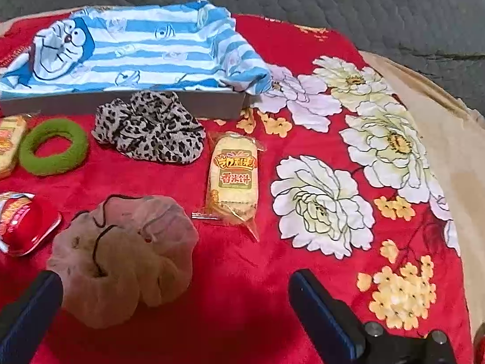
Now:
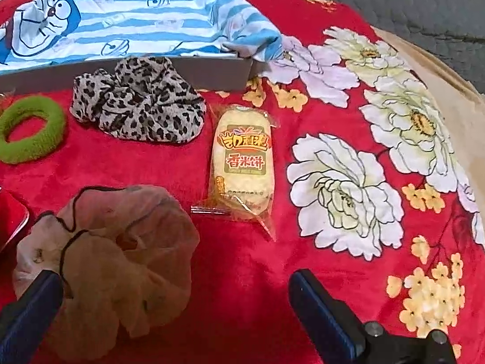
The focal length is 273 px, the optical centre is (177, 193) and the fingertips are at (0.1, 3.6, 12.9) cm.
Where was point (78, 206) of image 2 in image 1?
[106, 208]
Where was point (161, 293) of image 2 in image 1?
[171, 274]
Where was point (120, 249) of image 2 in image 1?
[142, 239]
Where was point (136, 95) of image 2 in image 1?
[148, 123]
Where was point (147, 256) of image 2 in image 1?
[159, 248]
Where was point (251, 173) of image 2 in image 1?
[240, 188]
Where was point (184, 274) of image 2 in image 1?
[188, 262]
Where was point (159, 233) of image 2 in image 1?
[168, 231]
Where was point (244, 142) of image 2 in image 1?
[235, 163]
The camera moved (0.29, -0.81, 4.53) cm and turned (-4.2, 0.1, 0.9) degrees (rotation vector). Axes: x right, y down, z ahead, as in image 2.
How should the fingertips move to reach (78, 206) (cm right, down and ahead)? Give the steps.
Match in image 1: (106, 208)
Lens distortion: too large to triangulate
Depth by eye ≈ 13.1 cm
Right of the camera ≈ -5.0 cm
Down from the camera ≈ 0.7 cm
Offset = (right, down, depth) − fingertips = (-5.0, 0.7, 13.1) − (0.1, 3.6, 12.9) = (-5.1, -2.9, 0.2) cm
Would the fingertips close on that exact spot? no
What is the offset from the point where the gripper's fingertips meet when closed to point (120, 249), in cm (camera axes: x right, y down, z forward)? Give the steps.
Match in image 1: (142, 239)
Lens distortion: small
Without the rotation = (142, 239) rotated by (4.2, -0.1, -0.9) degrees = (142, 219)
Shift in y = 219 − 249 = -30 px
Pixels from centre = 219 − 193 = 26 px
Depth = (focal length × move down − pixels from centre × move ahead) / shift = (273 × (-0.81) − 26 × 4.53) / (-30) = (-221.13 − 117.78) / (-30) = -338.91 / (-30) = 11.3 cm
Right of the camera = (x − centre x) × depth / focal length = (120 − 177) × 11.3 / 273 = -2.4 cm
Down from the camera = (y − centre y) × depth / focal length = (249 − 193) × 11.3 / 273 = 2.3 cm
Offset = (right, down, depth) − fingertips = (-2.4, 2.3, 11.3) − (0.1, 3.6, 12.9) = (-2.5, -1.3, -1.6) cm
Would the fingertips close on that exact spot? maybe
